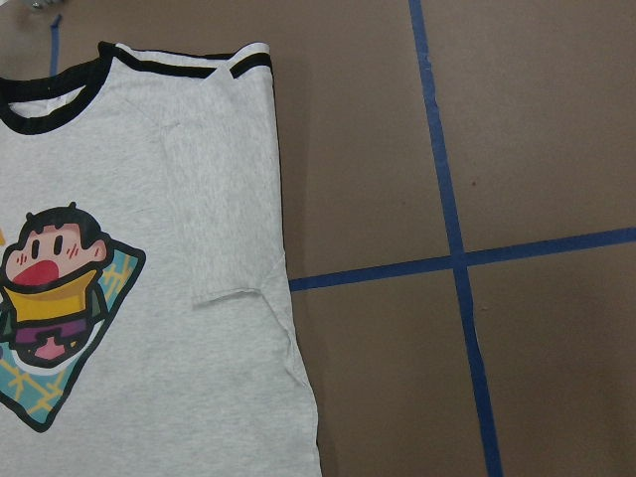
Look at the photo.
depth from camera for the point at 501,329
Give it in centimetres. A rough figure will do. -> The point at 501,329 sits about 33 centimetres away.
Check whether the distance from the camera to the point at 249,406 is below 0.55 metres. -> yep
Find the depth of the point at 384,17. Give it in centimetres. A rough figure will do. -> 41 centimetres.
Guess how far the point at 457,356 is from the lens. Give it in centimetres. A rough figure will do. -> The camera is 33 centimetres from the point at 457,356.
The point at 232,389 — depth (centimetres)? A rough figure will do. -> I'd estimate 37 centimetres.
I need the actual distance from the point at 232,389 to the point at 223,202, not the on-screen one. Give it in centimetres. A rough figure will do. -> My estimate is 16 centimetres.
